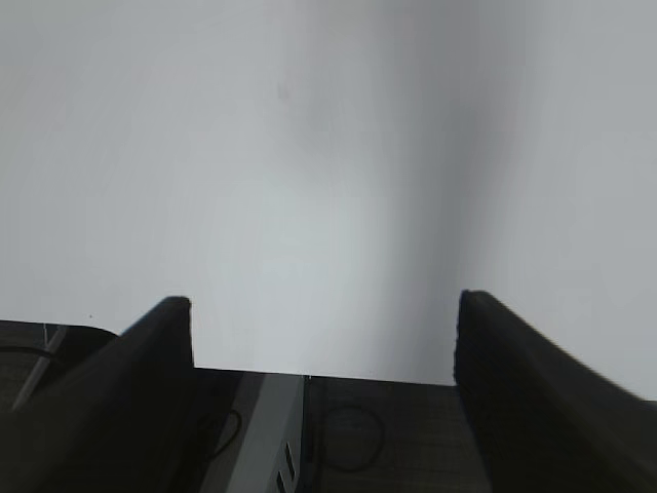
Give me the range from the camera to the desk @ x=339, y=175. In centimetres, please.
31.8 centimetres.
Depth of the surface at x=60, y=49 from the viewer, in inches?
12.2 inches.
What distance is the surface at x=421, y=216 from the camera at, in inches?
12.6 inches.
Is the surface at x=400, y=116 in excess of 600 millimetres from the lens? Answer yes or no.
No.
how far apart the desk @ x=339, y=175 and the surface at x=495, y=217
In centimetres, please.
10.2 centimetres.
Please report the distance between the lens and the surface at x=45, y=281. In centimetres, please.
34.3 centimetres.
